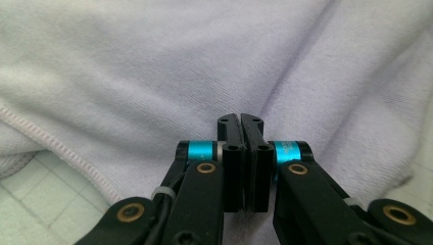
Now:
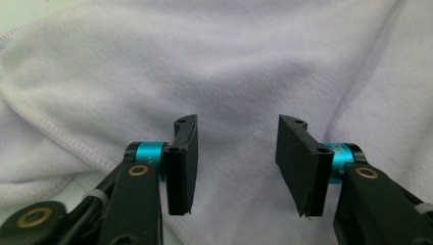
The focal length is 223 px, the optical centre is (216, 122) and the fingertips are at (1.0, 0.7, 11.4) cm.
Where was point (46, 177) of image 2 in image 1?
[4, 155]
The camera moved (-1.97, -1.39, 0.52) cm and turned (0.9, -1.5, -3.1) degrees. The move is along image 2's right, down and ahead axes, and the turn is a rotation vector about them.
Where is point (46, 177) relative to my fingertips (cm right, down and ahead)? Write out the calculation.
In image 1: (4, 155)
Lens distortion: small
Corrected for the turn = (4, 155) rotated by (-0.9, 1.5, 3.1) degrees = (13, 147)
Shift in x = 13 − 46 = -33 px
Pixels from centre = 13 − 216 = -203 px
Depth = (focal length × move right − pixels from centre × move ahead) / shift = (223 × (-1.97) − (-203) × 0.52) / (-33) = (-439.31 − (-105.56)) / (-33) = -333.75 / (-33) = 10.1 cm
Right of the camera = (x − centre x) × depth / focal length = (46 − 216) × 10.1 / 223 = -7.7 cm
Down from the camera = (y − centre y) × depth / focal length = (177 − 122) × 10.1 / 223 = 2.5 cm
From the fingertips = (right, down, depth) − fingertips = (-7.7, 2.5, 10.1) − (1.0, 0.7, 11.4) = (-8.7, 1.8, -1.3) cm
Would the fingertips close on that exact spot? no
